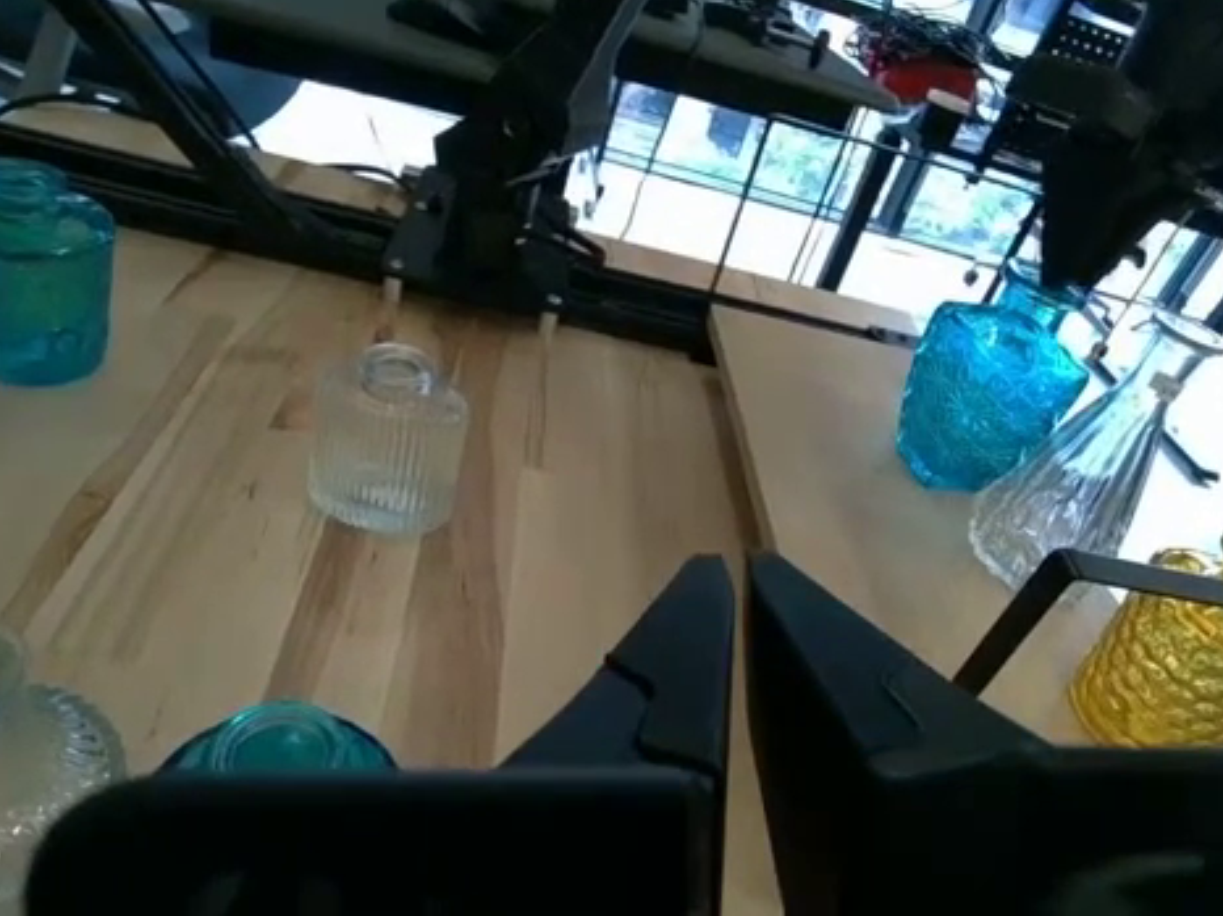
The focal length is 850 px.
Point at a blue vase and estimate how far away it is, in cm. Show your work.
Pixel: (995, 379)
Endpoints: (914, 474), (1053, 293)
Size in the image = √((1053 − 914)² + (474 − 293)²) = 228 px
True size ≈ 12.3 cm
Depth = focal length × true size / size in the image = 850 × 12.3 / 228 = 45.9 cm
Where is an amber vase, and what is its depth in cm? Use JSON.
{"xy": [1200, 670], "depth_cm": 32.6}
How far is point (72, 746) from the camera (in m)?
0.188
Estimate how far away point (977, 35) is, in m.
2.565
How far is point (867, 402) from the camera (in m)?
0.558
